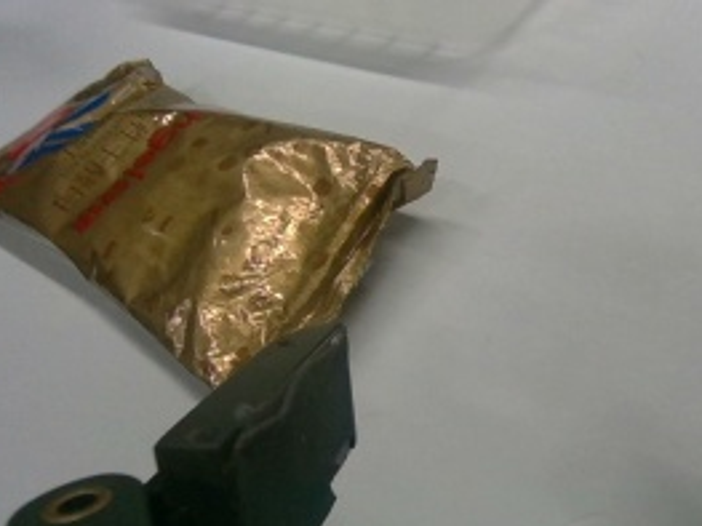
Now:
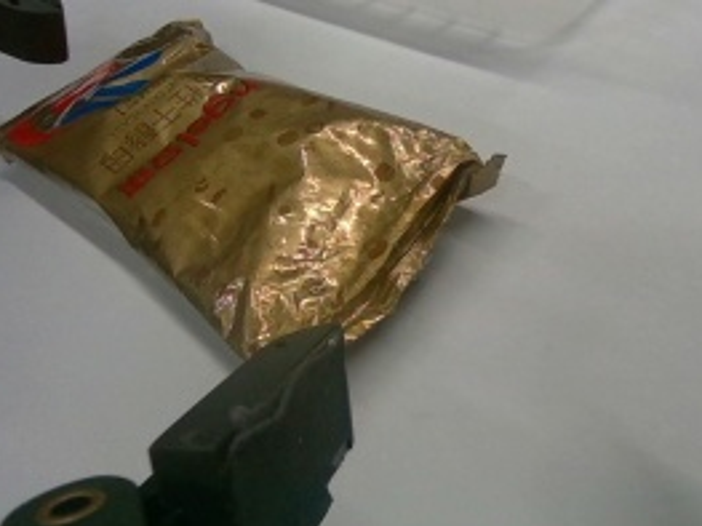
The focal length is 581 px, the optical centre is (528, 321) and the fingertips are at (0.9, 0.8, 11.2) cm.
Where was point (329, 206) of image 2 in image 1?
[271, 224]
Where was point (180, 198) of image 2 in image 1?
[128, 230]
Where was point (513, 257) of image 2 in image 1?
[457, 258]
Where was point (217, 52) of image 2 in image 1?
[165, 88]
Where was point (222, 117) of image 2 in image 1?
[166, 149]
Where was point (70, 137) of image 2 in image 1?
[24, 182]
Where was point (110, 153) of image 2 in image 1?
[62, 193]
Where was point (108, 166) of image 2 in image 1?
[60, 206]
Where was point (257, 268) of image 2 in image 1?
[204, 288]
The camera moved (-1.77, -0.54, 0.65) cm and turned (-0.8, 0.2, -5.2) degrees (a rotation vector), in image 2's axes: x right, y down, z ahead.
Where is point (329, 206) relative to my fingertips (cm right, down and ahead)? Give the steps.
In image 1: (271, 224)
Lens distortion: small
Without the rotation = (271, 224) rotated by (0.8, -0.2, 5.2) degrees = (278, 192)
Shift in x = 278 - 329 = -51 px
Pixels from centre = 278 - 528 = -250 px
Depth = (focal length * move right - pixels from centre * move ahead) / shift = (581 * (-1.77) - (-250) * 0.65) / (-51) = (-1028.37 - (-162.5)) / (-51) = -865.87 / (-51) = 17.0 cm
Right of the camera = (x - centre x) * depth / focal length = (329 - 528) * 17.0 / 581 = -5.8 cm
Down from the camera = (y - centre y) * depth / focal length = (206 - 321) * 17.0 / 581 = -3.4 cm
Offset = (right, down, depth) - fingertips = (-5.8, -3.4, 17.0) - (0.9, 0.8, 11.2) = (-6.7, -4.2, 5.8) cm
Between the fingers? no
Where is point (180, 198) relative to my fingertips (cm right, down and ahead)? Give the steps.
In image 1: (128, 230)
Lens distortion: small
Without the rotation = (128, 230) rotated by (0.8, -0.2, 5.2) degrees = (134, 185)
Shift in x = 134 - 180 = -46 px
Pixels from centre = 134 - 528 = -394 px
Depth = (focal length * move right - pixels from centre * move ahead) / shift = (581 * (-1.77) - (-394) * 0.65) / (-46) = (-1028.37 - (-256.1)) / (-46) = -772.27 / (-46) = 16.8 cm
Right of the camera = (x - centre x) * depth / focal length = (180 - 528) * 16.8 / 581 = -10.1 cm
Down from the camera = (y - centre y) * depth / focal length = (198 - 321) * 16.8 / 581 = -3.6 cm
Offset = (right, down, depth) - fingertips = (-10.1, -3.6, 16.8) - (0.9, 0.8, 11.2) = (-11.0, -4.4, 5.6) cm
Between the fingers? no
